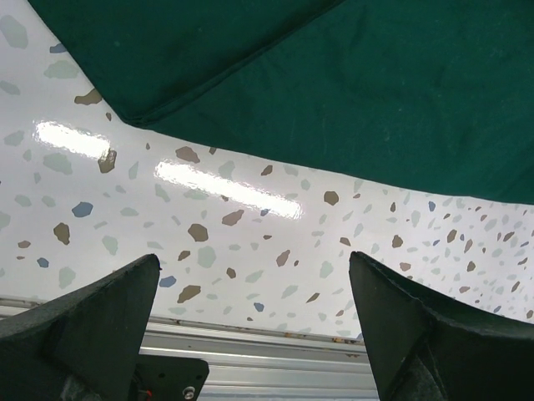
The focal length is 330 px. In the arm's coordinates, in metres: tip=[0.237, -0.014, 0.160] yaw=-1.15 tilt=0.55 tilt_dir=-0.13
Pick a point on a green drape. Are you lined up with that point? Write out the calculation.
Green drape: pixel (409, 93)
Where the gripper would land: (207, 169)
Gap right in the picture ≈ 0.197 m
Gap up in the picture ≈ 0.062 m
Picture right, in the arm's axes = (cos(yaw), sin(yaw)) = (cos(-1.15), sin(-1.15)) = (0.408, -0.913)
Picture up, in the arm's axes = (-sin(yaw), cos(yaw)) = (0.913, 0.408)
Move = gap right · picture right + gap up · picture up = 0.197 · (0.408, -0.913) + 0.062 · (0.913, 0.408) = (0.137, -0.155) m
Goal = tip + move = (0.237, -0.014) + (0.137, -0.155) = (0.374, -0.169) m
Length of the move = √(0.137² + (-0.155)²) = 0.207 m
Lined up (within 0.02 m)? 0.207 ≥ 0.02, so no
